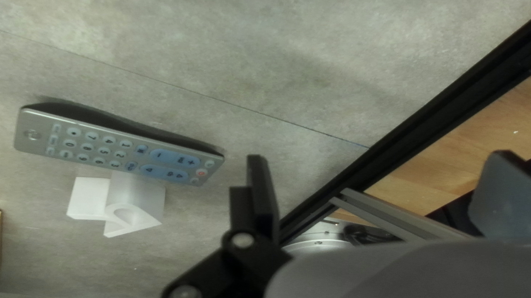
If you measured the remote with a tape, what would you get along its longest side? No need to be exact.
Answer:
That's around 15 centimetres.
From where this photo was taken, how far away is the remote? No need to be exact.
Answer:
It's 26 centimetres away.
